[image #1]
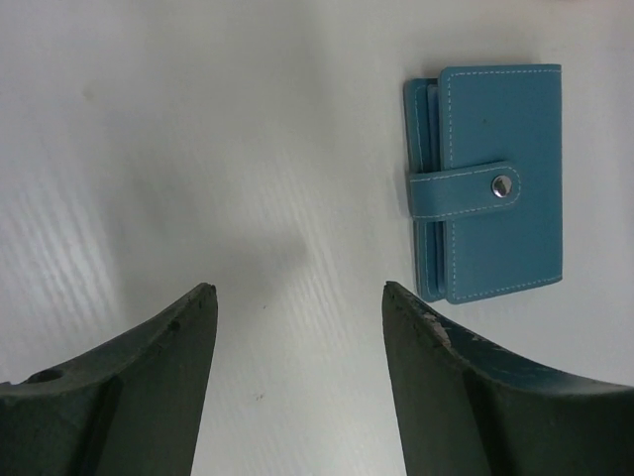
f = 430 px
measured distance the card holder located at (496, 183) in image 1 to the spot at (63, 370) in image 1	17.6 centimetres
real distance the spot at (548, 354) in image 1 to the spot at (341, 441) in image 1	13.2 centimetres
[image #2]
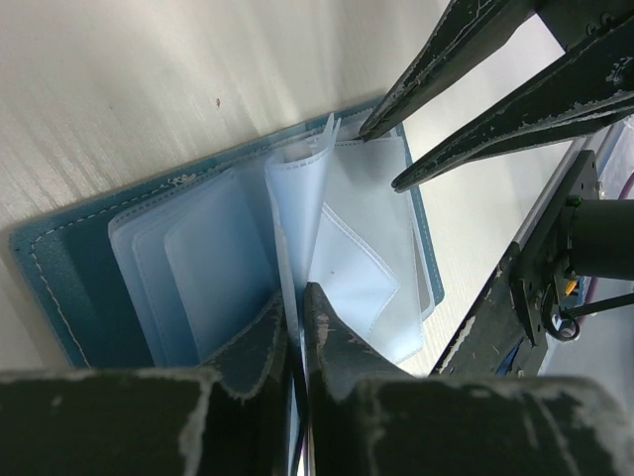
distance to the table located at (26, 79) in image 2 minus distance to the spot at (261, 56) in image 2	-4.6 centimetres
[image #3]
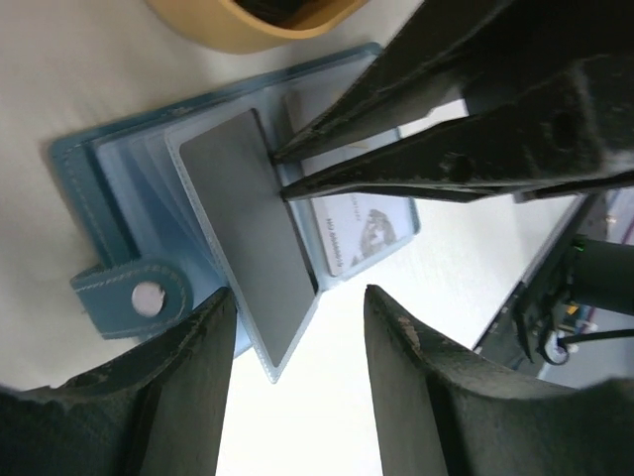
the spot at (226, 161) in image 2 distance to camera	13.1 centimetres
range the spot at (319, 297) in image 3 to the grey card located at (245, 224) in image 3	6.6 centimetres
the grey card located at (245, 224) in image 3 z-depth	14.6 centimetres
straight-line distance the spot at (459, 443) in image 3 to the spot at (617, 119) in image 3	6.4 centimetres
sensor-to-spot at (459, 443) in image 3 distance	5.8 centimetres
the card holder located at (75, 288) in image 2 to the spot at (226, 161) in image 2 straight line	5.5 centimetres
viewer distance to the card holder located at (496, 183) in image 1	19.0 centimetres
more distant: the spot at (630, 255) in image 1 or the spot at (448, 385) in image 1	The spot at (630, 255) in image 1
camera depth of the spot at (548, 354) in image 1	24.8 centimetres
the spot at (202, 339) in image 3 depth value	9.6 centimetres
